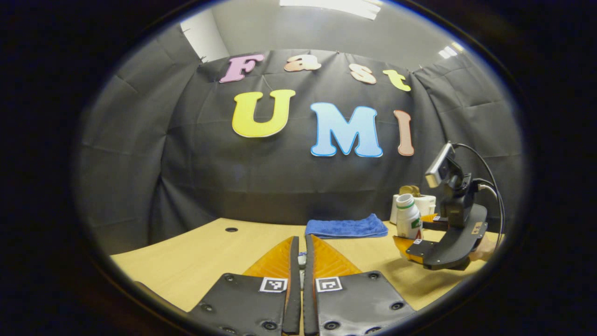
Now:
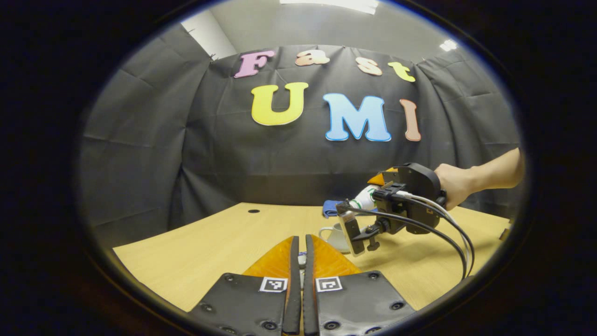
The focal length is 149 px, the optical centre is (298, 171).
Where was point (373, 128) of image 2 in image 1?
[364, 142]
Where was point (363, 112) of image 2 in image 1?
[353, 124]
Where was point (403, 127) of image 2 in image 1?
[396, 141]
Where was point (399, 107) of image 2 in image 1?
[393, 119]
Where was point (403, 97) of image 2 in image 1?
[397, 108]
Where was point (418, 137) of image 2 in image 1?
[411, 151]
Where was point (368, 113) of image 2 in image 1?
[359, 125]
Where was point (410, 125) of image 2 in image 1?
[403, 139]
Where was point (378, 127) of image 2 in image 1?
[369, 141]
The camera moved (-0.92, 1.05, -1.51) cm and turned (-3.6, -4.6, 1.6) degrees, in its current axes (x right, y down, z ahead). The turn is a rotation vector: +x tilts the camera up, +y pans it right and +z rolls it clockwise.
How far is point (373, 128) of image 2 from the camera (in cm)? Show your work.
Same point in image 1: (364, 142)
Lens distortion: too large to triangulate
Depth ≈ 57.9 cm
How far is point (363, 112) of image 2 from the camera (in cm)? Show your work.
Same point in image 1: (353, 124)
Lens distortion: too large to triangulate
Depth ≈ 58.0 cm
